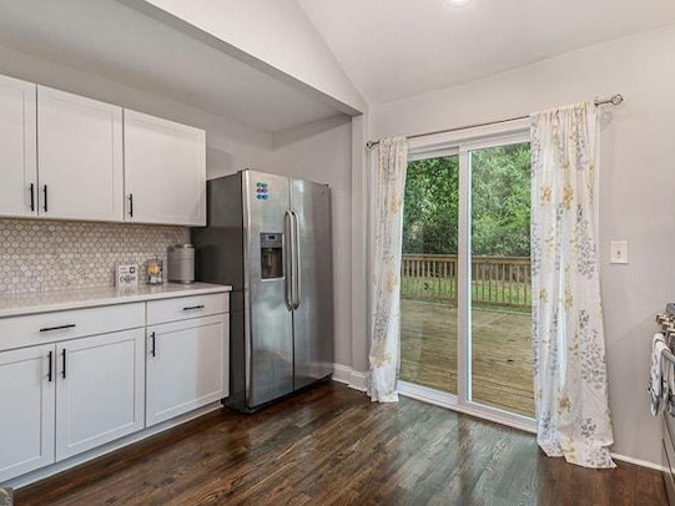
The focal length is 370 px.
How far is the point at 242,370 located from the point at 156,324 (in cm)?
72

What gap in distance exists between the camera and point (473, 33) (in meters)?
2.42

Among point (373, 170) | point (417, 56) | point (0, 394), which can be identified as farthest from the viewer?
point (373, 170)

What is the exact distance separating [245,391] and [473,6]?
3.00m

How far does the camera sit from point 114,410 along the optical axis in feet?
7.29

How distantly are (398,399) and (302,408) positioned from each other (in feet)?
2.57

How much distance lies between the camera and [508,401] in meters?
2.74

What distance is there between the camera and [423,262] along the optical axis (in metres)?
3.11

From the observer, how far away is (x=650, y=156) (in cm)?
210

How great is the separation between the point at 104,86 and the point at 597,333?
3.65m

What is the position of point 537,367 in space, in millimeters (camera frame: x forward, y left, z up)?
(2390, -1263, -720)

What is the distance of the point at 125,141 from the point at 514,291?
2.89 m

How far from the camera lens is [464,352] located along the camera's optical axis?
2866 millimetres

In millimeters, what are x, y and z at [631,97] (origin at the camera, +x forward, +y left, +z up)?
(2140, -1681, 888)

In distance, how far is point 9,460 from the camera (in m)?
1.83

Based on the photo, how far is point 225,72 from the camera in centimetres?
264

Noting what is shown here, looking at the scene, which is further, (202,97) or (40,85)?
(202,97)

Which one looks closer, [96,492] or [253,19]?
[96,492]

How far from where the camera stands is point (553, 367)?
7.60 feet

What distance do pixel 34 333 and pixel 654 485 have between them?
3.28 metres

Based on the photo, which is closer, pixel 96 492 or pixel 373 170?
pixel 96 492

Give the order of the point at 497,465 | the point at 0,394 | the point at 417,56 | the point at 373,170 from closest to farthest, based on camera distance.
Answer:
the point at 0,394
the point at 497,465
the point at 417,56
the point at 373,170

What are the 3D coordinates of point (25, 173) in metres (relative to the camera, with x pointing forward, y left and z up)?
(2.09, 1.75, 0.45)
